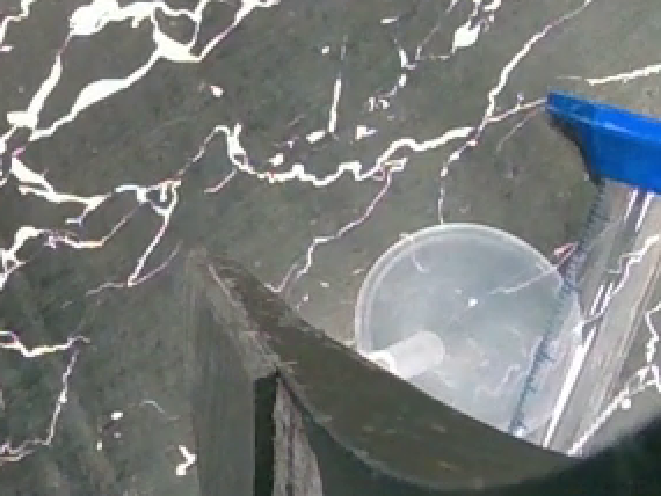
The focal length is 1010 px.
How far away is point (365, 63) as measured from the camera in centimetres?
32.8

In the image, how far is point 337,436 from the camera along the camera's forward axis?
79 millimetres

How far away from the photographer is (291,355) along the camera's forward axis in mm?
101

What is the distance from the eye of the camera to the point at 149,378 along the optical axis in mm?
352

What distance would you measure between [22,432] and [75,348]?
40mm

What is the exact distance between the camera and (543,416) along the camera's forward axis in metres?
0.303

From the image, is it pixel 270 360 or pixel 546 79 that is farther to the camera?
pixel 546 79

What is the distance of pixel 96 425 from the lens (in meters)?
0.358

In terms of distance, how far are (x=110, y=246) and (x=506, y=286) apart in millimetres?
133

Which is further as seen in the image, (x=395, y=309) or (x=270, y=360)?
(x=395, y=309)

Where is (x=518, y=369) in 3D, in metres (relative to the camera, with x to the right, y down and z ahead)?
(0.051, 0.034, 0.319)

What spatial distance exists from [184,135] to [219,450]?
24.3cm

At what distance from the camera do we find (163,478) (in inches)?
13.82

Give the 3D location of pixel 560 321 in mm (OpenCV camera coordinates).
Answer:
(58, 19, 294)

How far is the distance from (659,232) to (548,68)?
57 millimetres

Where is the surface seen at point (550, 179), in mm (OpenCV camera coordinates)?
(61, -21, 315)

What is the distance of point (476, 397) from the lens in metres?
0.322

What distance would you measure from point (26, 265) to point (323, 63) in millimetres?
133

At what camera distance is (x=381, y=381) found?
99 mm
